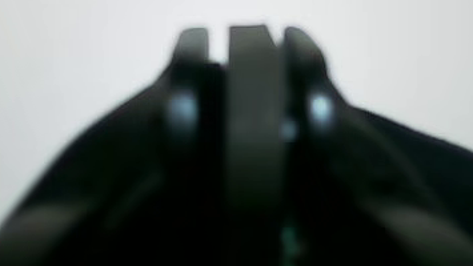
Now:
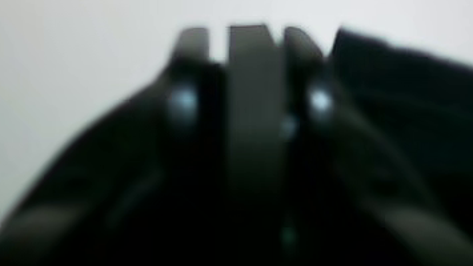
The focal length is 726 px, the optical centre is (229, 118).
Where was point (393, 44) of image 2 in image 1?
hidden
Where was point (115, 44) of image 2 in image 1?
out of view
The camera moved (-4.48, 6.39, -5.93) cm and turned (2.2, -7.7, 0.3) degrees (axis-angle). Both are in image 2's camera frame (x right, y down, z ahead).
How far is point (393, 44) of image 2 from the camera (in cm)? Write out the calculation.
Match in image 1: hidden, so can't triangulate
Estimated depth ≈ 25.3 cm
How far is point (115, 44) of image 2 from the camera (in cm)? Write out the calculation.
Match in image 1: out of view, so can't triangulate
Estimated depth ≈ 26.5 cm
